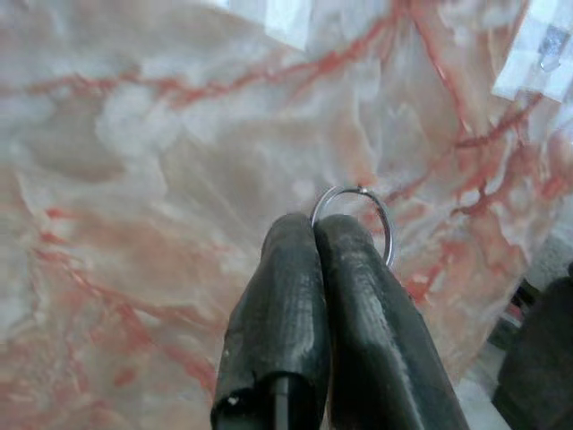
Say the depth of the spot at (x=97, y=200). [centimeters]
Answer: About 27.5cm
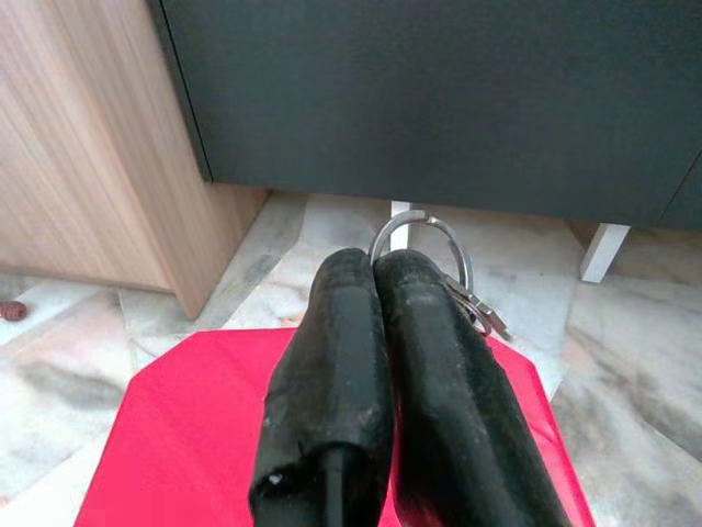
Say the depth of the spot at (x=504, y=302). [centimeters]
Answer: About 87.9cm
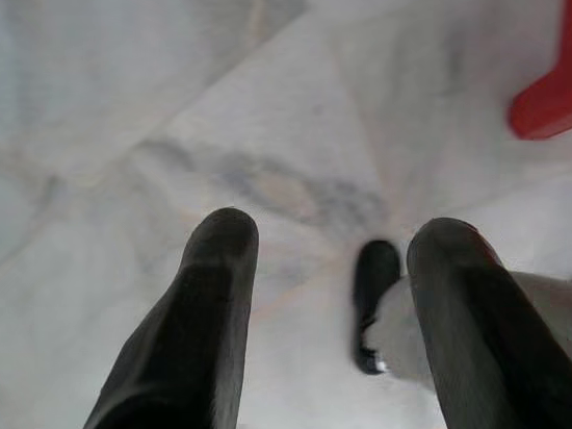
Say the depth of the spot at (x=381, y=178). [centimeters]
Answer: About 63.1cm
